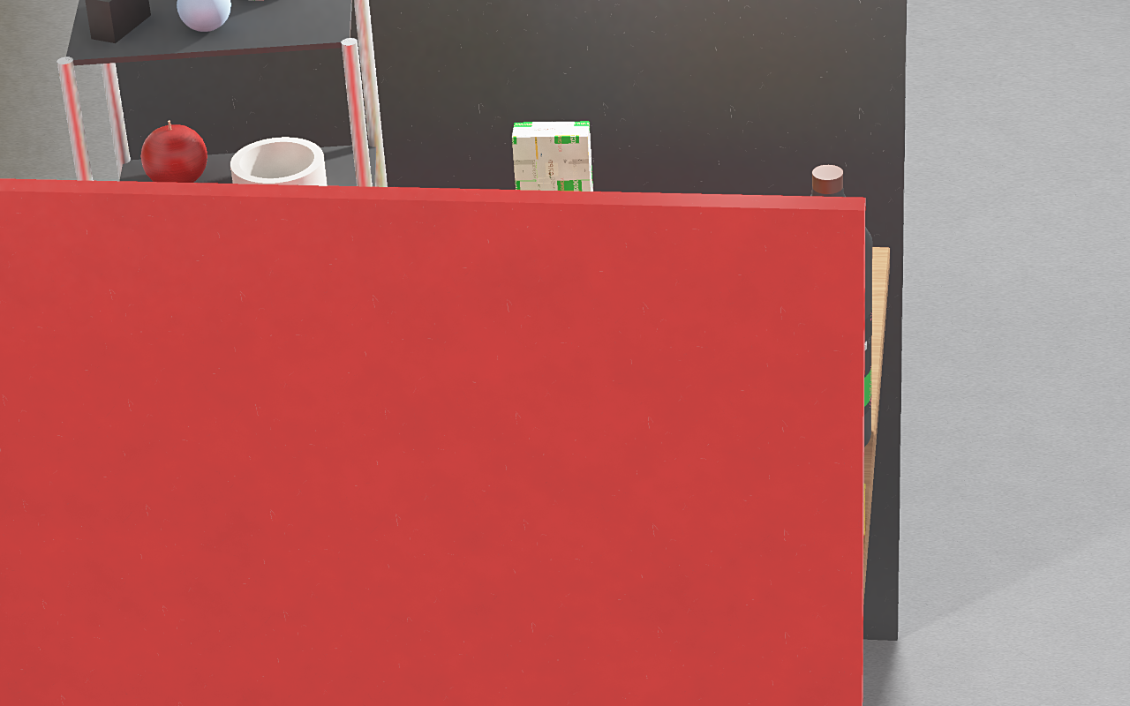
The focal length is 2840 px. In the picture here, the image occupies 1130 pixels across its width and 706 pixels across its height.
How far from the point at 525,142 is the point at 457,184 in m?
0.325

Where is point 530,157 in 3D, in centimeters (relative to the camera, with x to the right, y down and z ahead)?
(-3.9, -21.8, 316.3)

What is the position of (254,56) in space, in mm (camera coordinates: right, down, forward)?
(-372, -355, 3406)

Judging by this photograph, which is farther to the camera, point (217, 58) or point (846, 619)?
point (217, 58)

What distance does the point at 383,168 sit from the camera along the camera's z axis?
3.007 meters

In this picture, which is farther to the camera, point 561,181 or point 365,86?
point 561,181

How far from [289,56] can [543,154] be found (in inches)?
16.18

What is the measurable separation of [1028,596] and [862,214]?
1717 millimetres

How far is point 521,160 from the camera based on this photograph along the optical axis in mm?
3166

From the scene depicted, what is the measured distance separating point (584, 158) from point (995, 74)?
81.84 inches

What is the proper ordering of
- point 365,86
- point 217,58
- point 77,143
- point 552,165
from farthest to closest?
point 217,58
point 552,165
point 365,86
point 77,143

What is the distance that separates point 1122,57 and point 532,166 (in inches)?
87.46

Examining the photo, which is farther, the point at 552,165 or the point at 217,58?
the point at 217,58

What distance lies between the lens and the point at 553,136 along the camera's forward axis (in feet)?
10.325

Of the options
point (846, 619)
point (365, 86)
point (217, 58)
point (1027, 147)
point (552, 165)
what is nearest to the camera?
point (846, 619)

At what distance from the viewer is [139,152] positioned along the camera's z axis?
350.2 centimetres

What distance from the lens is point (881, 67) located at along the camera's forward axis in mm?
3300

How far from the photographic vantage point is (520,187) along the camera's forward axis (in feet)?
10.451

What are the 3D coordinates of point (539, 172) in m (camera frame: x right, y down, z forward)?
(-0.028, -0.202, 3.173)

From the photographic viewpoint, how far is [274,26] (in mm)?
2700

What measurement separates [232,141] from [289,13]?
771 millimetres

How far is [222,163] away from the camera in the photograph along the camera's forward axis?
9.768 feet

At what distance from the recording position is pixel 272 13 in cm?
272.2
